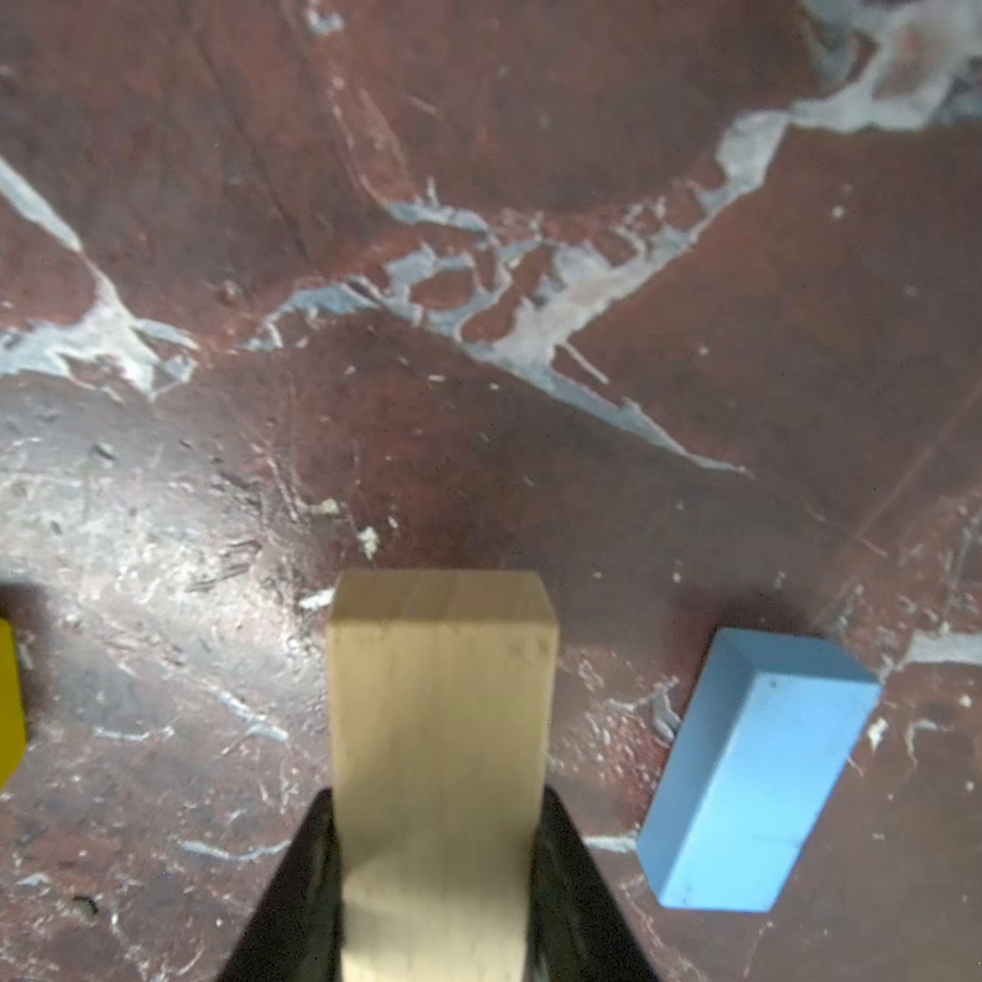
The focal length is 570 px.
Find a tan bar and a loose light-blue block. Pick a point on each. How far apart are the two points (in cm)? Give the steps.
Tan bar: pixel (444, 696), depth ≈ 7.4 cm
Loose light-blue block: pixel (758, 765), depth ≈ 11.6 cm
Gap across the image ≈ 7.1 cm
Depth gap = 11.6 - 7.4 = 4.2 cm
Straight-line distance = √(gap across the image² + depth gap²) = √(7.1² + 4.2²) = 8.2 cm
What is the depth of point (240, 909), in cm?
13.7
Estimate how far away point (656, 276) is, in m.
0.096
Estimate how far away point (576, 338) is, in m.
0.098
